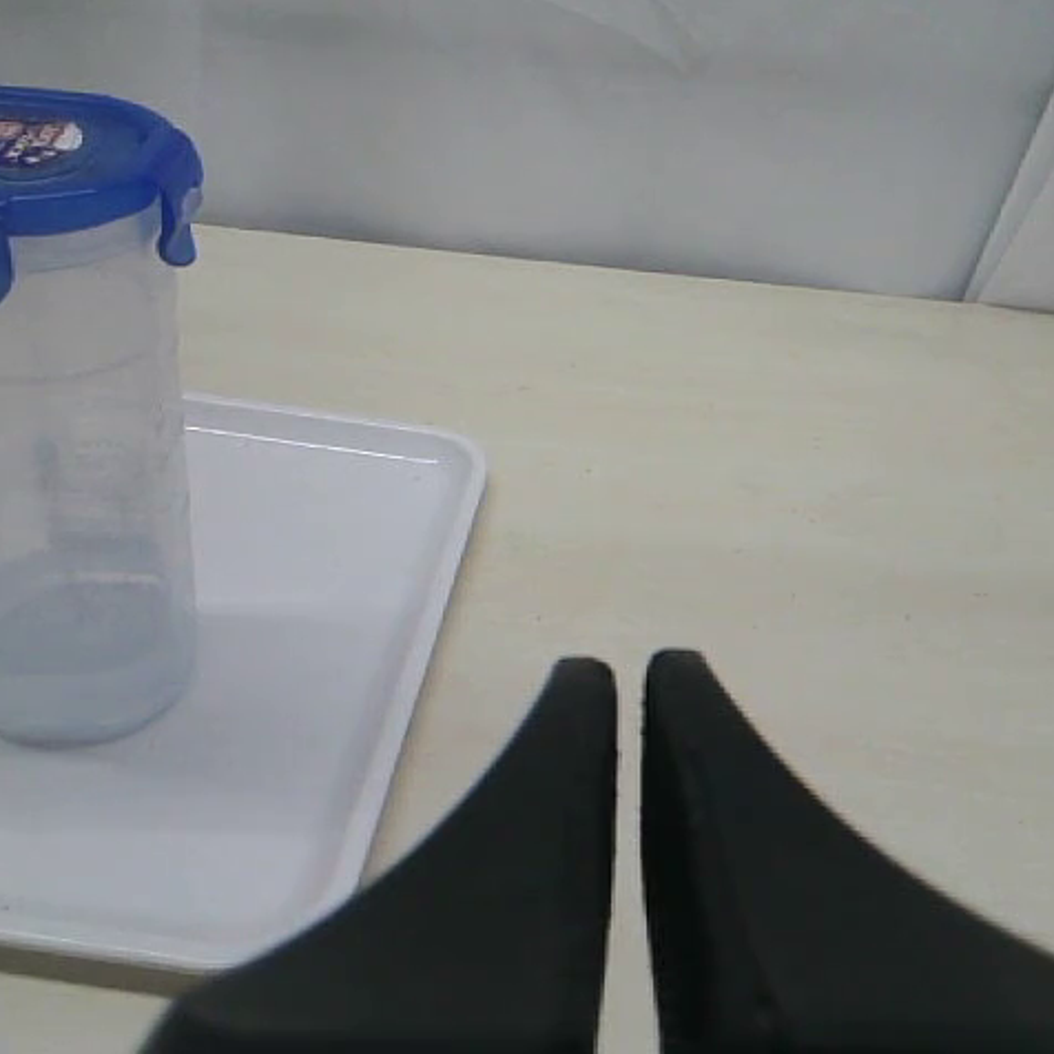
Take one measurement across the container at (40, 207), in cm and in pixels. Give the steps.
Actual size ≈ 19.6 cm
Edge pixels: (43, 91), (43, 742)
Apparent size = 742 − 91 = 651 px
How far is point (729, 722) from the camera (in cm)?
9.8
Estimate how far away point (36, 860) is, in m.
0.314
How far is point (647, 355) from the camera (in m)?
0.618
